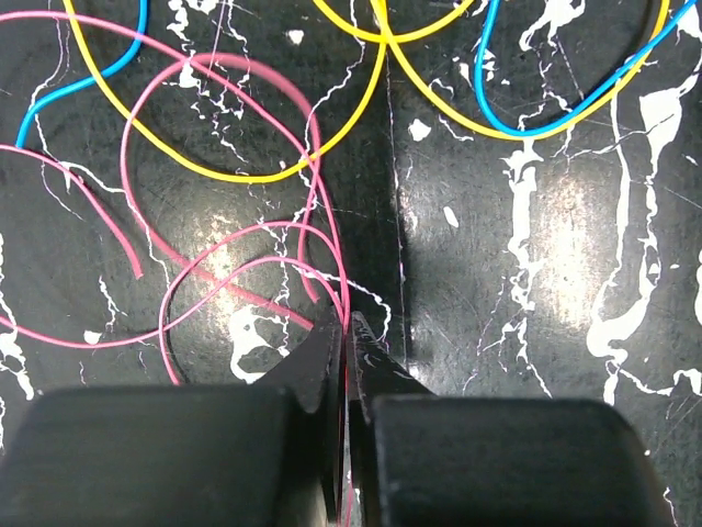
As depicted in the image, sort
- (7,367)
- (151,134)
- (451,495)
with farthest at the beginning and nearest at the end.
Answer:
(7,367) → (151,134) → (451,495)

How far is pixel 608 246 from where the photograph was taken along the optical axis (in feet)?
0.487

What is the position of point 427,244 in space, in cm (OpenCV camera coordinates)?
(2.6, -0.8, 14.8)

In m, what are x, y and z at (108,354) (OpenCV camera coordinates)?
(-0.089, 0.032, 0.155)

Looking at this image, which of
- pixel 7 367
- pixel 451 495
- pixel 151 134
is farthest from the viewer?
pixel 7 367

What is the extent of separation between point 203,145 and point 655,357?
7.03 inches

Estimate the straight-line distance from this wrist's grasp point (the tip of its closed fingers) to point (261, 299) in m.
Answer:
0.031

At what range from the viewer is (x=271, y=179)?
139 mm

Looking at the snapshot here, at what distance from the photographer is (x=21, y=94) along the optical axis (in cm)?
13.6

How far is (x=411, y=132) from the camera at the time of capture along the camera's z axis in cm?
14.0

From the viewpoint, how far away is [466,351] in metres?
0.156

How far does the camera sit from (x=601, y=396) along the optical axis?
160mm

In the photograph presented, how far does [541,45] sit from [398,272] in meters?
0.086

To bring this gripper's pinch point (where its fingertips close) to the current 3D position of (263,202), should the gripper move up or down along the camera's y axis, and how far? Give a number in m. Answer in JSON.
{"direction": "up", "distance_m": 0.041}

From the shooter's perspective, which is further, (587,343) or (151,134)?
(587,343)

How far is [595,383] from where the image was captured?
6.27 inches

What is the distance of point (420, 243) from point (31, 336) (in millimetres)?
144

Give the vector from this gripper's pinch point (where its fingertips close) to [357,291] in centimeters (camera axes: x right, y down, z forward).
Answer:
(0.3, -1.1, 0.2)

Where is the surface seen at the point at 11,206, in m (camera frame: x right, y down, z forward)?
(-0.116, -0.021, 0.144)

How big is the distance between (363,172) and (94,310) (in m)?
0.107

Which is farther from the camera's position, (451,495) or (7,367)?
(7,367)

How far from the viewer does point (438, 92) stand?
13.8 centimetres

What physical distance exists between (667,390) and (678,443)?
16.0 centimetres

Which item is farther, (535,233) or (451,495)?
(535,233)

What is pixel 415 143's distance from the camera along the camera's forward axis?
0.141 metres

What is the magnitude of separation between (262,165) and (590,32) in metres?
0.113

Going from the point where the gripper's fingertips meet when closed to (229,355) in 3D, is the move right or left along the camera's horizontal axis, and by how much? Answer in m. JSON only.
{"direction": "left", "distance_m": 0.043}
